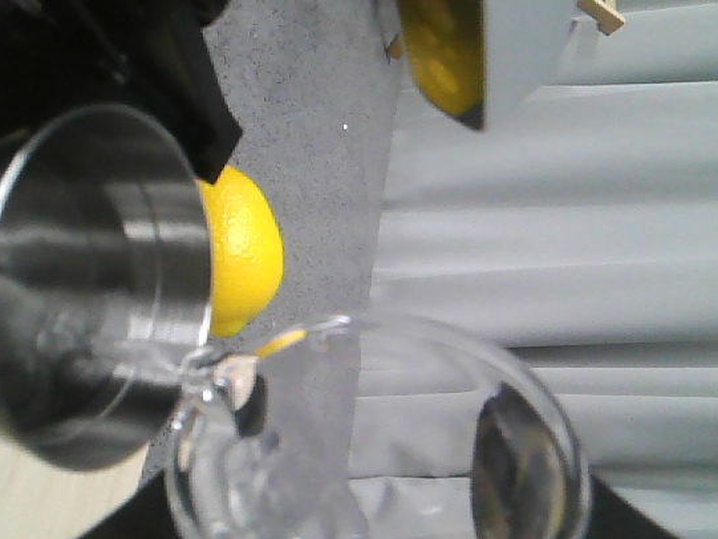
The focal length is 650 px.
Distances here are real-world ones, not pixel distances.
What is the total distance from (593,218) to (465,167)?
15.7cm

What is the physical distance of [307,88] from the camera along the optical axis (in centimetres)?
58.1

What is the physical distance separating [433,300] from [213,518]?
62.5 centimetres

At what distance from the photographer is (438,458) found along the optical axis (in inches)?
4.03

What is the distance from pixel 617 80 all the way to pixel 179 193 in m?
0.761

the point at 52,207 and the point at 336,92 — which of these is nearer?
the point at 52,207

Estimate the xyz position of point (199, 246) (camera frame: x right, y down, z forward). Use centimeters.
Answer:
(-2.8, -0.4, 11.3)

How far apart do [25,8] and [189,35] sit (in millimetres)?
40

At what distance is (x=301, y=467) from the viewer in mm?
88

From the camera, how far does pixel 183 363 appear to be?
108 mm

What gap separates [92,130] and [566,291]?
606 mm

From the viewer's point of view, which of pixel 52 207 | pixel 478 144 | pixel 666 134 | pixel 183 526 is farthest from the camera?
pixel 478 144

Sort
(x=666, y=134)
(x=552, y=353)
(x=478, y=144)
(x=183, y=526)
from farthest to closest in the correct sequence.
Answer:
(x=478, y=144), (x=666, y=134), (x=552, y=353), (x=183, y=526)

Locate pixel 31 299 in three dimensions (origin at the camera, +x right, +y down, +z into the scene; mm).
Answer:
(-50, 5, 101)

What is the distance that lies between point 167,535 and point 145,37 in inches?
3.72

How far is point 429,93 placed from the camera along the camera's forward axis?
12.8 centimetres

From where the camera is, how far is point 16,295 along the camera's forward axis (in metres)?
0.099

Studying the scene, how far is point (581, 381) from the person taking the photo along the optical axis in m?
0.592

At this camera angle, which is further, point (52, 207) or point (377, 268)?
point (377, 268)

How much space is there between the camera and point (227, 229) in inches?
11.85

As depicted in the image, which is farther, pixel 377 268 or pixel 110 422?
pixel 377 268

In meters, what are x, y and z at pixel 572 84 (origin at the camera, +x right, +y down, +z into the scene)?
(0.257, -0.222, 0.781)

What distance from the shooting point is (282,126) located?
0.529 metres
